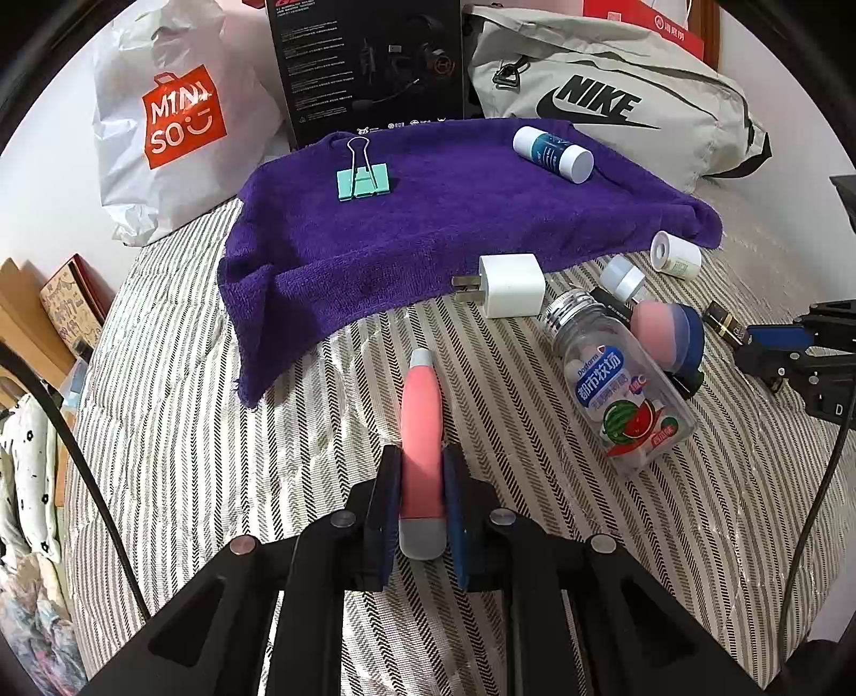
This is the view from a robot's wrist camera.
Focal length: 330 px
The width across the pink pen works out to 1.4 centimetres.
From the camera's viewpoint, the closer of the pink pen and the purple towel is the pink pen.
